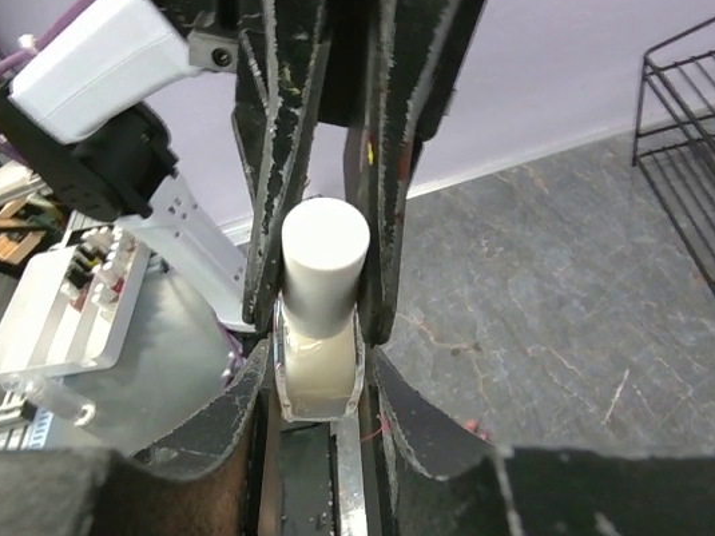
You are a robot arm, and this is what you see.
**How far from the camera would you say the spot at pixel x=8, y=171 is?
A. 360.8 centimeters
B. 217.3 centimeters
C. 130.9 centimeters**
C. 130.9 centimeters

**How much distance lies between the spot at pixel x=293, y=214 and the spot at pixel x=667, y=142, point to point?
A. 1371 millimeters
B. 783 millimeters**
B. 783 millimeters

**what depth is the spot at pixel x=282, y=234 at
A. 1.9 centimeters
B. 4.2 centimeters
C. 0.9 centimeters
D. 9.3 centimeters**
D. 9.3 centimeters

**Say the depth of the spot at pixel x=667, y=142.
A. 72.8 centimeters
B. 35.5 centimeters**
A. 72.8 centimeters

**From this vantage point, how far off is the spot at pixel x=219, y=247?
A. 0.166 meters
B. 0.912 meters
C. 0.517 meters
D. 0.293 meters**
C. 0.517 meters

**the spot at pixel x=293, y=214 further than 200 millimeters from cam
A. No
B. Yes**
A. No

